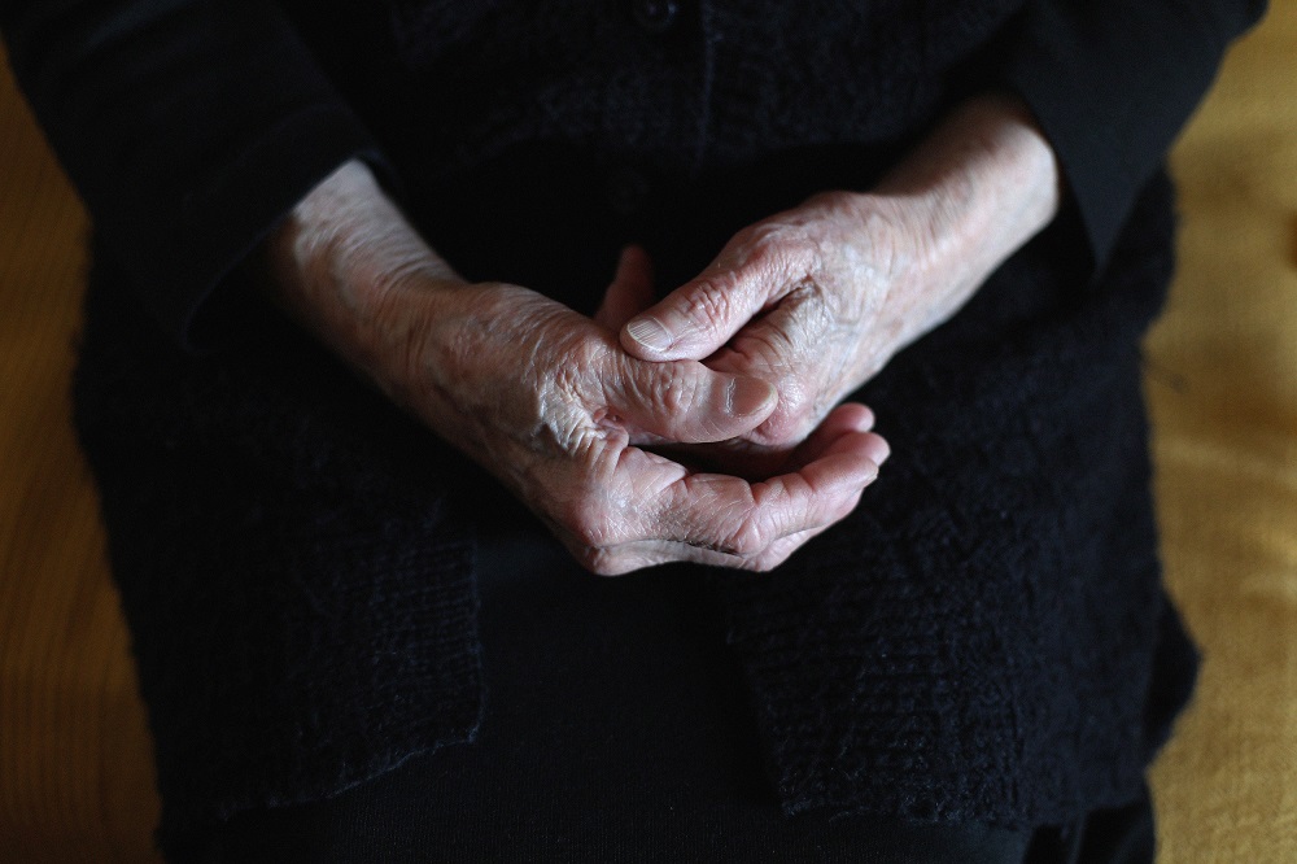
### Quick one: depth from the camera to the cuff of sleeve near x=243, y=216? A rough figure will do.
The cuff of sleeve near x=243, y=216 sits about 51 cm away.

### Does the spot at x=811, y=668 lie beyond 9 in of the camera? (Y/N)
Y

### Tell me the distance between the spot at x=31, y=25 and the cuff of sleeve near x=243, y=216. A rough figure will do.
Roughly 10 cm.

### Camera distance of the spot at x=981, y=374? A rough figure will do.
Looks like 55 cm.

